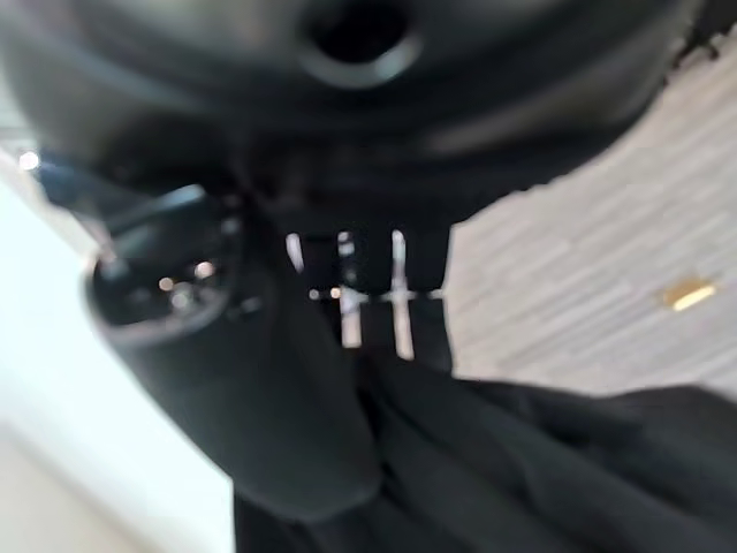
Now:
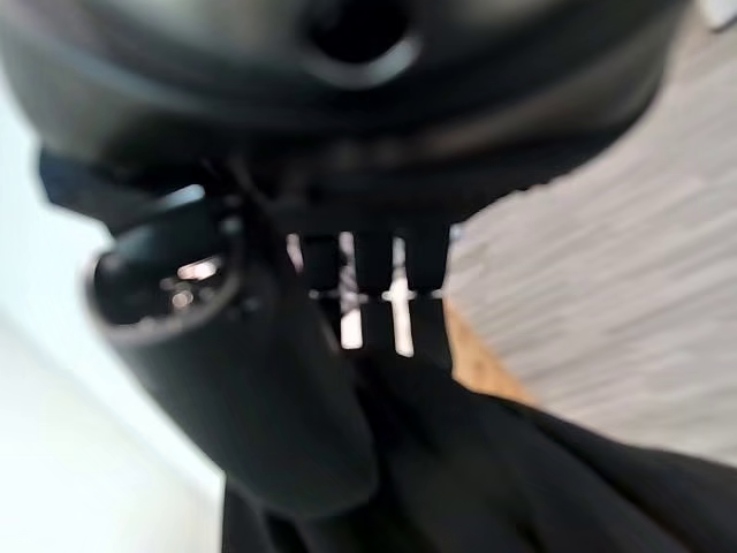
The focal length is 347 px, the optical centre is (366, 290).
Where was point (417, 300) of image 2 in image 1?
moved
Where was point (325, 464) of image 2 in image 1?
moved
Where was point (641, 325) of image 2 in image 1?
[520, 343]
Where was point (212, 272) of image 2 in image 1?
moved
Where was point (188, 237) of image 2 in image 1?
on the gripper
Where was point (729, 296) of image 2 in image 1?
[575, 316]
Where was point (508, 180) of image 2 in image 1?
on the gripper
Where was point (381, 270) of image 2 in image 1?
moved
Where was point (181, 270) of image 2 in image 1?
moved
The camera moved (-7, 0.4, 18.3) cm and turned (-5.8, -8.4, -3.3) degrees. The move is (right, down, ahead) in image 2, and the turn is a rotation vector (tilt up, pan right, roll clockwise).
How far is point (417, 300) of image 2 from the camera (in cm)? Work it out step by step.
Match in image 1: it moved, so can't triangulate
Depth ≈ 14.1 cm
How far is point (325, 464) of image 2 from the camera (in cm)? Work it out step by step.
Match in image 1: it moved, so can't triangulate
Depth ≈ 8.5 cm
